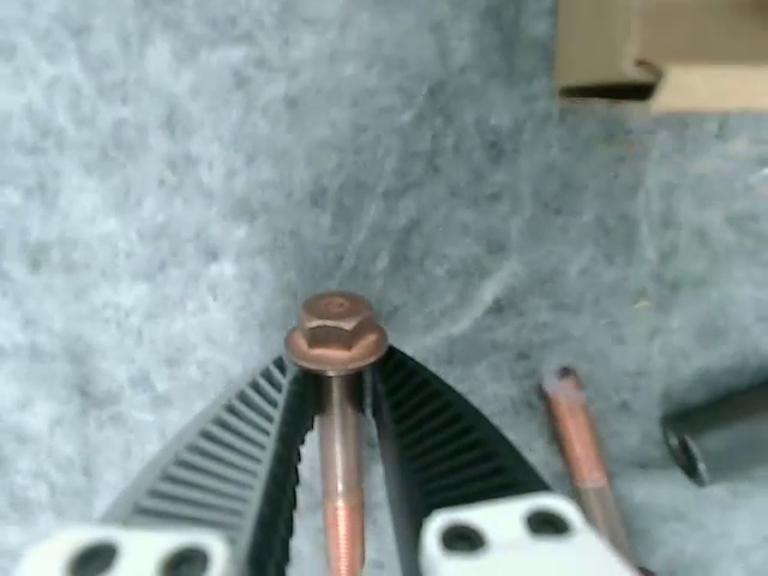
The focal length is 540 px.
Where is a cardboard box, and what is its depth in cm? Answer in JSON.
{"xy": [663, 54], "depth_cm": 8.4}
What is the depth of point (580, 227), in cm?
12.9
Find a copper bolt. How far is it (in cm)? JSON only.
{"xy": [564, 389], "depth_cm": 13.1}
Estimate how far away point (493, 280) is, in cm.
13.1
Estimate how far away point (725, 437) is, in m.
0.129
